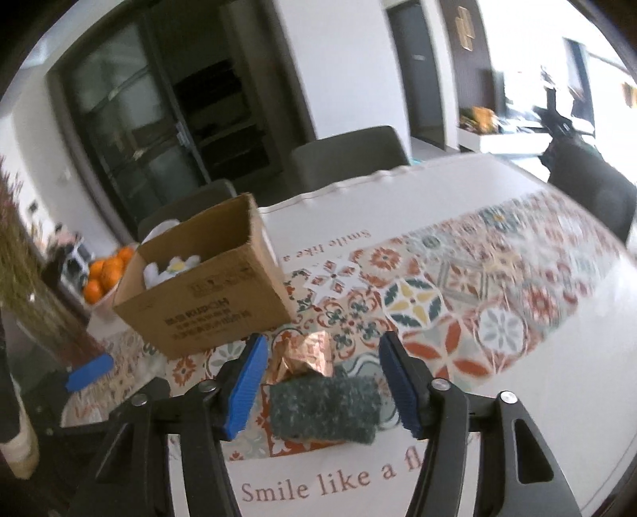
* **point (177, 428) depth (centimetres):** 5.9
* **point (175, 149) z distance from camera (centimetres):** 118.9
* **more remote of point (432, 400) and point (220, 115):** point (220, 115)
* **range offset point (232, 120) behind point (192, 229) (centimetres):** 227.1
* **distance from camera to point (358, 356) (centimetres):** 29.0
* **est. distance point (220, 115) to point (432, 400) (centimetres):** 355.6
